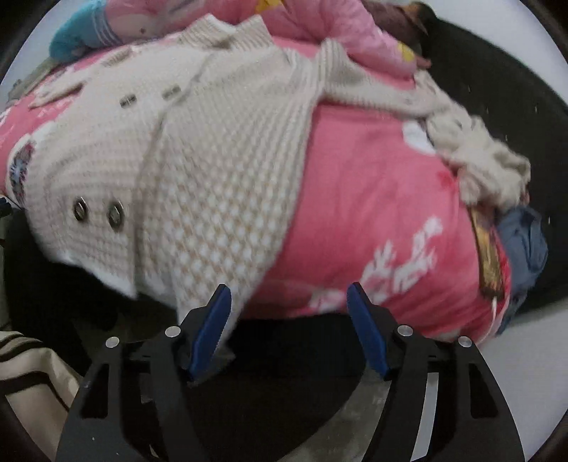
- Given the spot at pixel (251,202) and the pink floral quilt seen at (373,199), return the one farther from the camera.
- the pink floral quilt seen at (373,199)
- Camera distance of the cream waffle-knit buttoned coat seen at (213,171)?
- 17.1 cm
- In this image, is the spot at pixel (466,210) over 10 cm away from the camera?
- yes
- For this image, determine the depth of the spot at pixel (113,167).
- 15.0 cm
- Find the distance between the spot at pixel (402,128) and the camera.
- 30.4 cm
